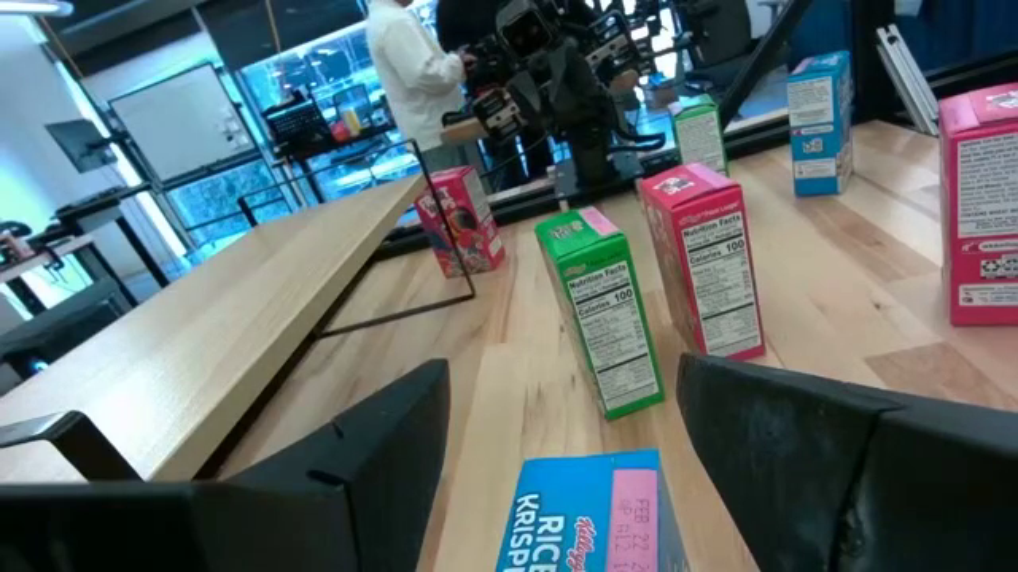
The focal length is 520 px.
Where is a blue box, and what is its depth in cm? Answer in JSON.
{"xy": [821, 77], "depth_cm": 47.5}
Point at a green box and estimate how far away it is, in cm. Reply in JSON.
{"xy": [584, 247], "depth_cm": 29.7}
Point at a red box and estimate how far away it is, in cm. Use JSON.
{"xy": [694, 207], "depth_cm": 30.2}
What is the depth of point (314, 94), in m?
4.239
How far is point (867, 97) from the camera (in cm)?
67.0
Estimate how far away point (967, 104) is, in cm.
28.5
